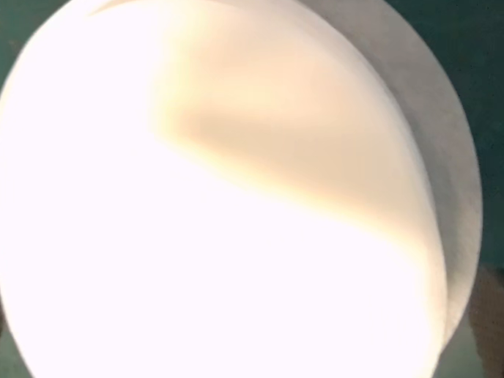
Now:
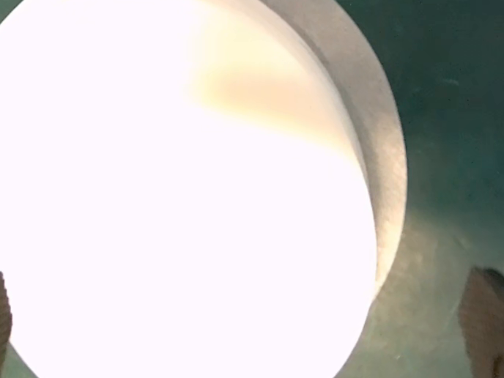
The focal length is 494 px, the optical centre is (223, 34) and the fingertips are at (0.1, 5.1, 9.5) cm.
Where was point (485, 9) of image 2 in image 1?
out of view
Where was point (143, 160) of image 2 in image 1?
[186, 188]
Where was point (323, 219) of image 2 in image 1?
[384, 266]
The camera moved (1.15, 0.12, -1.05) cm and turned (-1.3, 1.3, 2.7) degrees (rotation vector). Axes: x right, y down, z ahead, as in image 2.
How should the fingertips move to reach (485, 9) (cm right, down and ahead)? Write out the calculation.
Same point in image 1: out of view, so can't triangulate
Depth by eye ≈ 11.6 cm
Right of the camera = (x − centre x) × depth ÷ focal length = (485 − 223) × 11.6 ÷ 494 = 6.2 cm
Down from the camera = (y − centre y) × depth ÷ focal length = (9 − 34) × 11.6 ÷ 494 = -0.6 cm
Offset = (right, down, depth) − fingertips = (6.2, -0.6, 11.6) − (0.1, 5.1, 9.5) = (6.1, -5.7, 2.1) cm
Is that point where the fingertips would close? no
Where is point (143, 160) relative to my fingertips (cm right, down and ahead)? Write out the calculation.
Same point in image 1: (186, 188)
Lens distortion: small
Corrected for the turn = (186, 188) rotated by (1.3, -1.3, -2.7) degrees = (182, 178)
Disparity in x = 182 − 143 = 39 px
Pixels from centre = 182 − 223 = -41 px
Depth = (focal length × move right − pixels from centre × move ahead) ÷ disparity = (494 × 1.15 − (-41) × (-1.05)) ÷ 39 = (568.1 − 43.05) ÷ 39 = 525.05 ÷ 39 = 13.5 cm
Right of the camera ≈ -2.2 cm
Down from the camera ≈ 3.2 cm
Offset = (right, down, depth) − fingertips = (-2.2, 3.2, 13.5) − (0.1, 5.1, 9.5) = (-2.3, -1.9, 4.0) cm
Is that point where the fingertips would close? no
